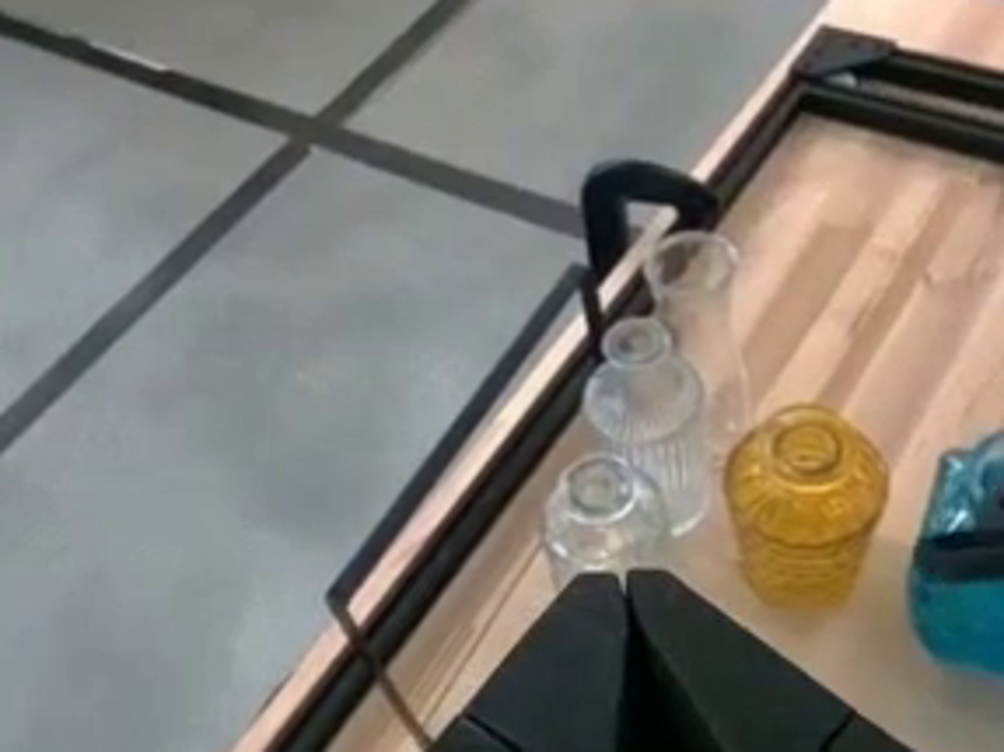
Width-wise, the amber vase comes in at 68 mm.
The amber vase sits 488 mm from the camera.
